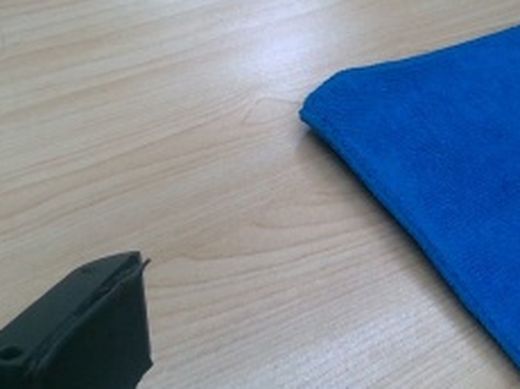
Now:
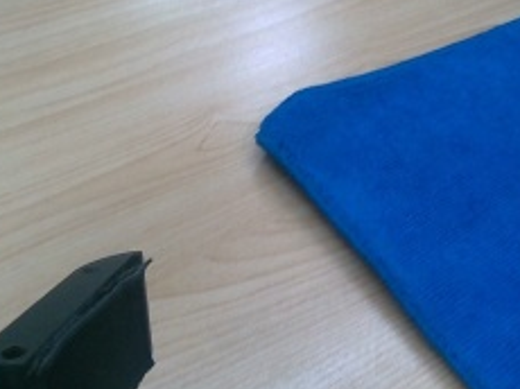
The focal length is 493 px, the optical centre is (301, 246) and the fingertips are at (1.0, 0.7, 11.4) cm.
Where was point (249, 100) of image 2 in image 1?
[290, 80]
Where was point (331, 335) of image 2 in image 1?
[373, 300]
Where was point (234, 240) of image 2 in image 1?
[278, 209]
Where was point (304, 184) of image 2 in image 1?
[347, 158]
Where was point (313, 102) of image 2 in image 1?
[354, 83]
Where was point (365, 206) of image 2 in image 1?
[404, 183]
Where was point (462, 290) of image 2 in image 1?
[497, 264]
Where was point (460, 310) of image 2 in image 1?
[496, 283]
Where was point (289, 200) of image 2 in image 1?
[332, 173]
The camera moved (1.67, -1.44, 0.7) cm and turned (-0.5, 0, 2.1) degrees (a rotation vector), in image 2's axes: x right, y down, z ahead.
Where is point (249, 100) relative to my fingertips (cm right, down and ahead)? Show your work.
Same point in image 1: (290, 80)
Lens distortion: small
Corrected for the turn = (290, 80) rotated by (0.5, 0, -2.1) degrees = (284, 76)
Parallax in x = 284 − 249 = 35 px
Pixels from centre = 284 − 301 = -17 px
Depth = (focal length × move right − pixels from centre × move ahead) ÷ parallax = (493 × 1.67 − (-17) × 0.7) ÷ 35 = (823.31 − (-11.9)) ÷ 35 = 835.21 ÷ 35 = 23.9 cm
Right of the camera = (x − centre x) × depth ÷ focal length = (249 − 301) × 23.9 ÷ 493 = -2.5 cm
Down from the camera = (y − centre y) × depth ÷ focal length = (100 − 246) × 23.9 ÷ 493 = -7.1 cm
From the fingertips = (right, down, depth) − fingertips = (-2.5, -7.1, 23.9) − (1.0, 0.7, 11.4) = (-3.5, -7.8, 12.5) cm
Between the fingers? no
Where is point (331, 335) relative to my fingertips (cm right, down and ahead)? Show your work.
Same point in image 1: (373, 300)
Lens distortion: small
Corrected for the turn = (373, 300) rotated by (0.5, 0, -2.1) degrees = (375, 293)
Parallax in x = 375 − 331 = 44 px
Pixels from centre = 375 − 301 = 74 px
Depth = (focal length × move right − pixels from centre × move ahead) ÷ parallax = (493 × 1.67 − 74 × 0.7) ÷ 44 = (823.31 − 51.8) ÷ 44 = 771.51 ÷ 44 = 17.5 cm
Right of the camera = (x − centre x) × depth ÷ focal length = (331 − 301) × 17.5 ÷ 493 = 1.1 cm
Down from the camera = (y − centre y) × depth ÷ focal length = (335 − 246) × 17.5 ÷ 493 = 3.2 cm
From the fingertips = (right, down, depth) − fingertips = (1.1, 3.2, 17.5) − (1.0, 0.7, 11.4) = (0.1, 2.5, 6.1) cm
Between the fingers? no
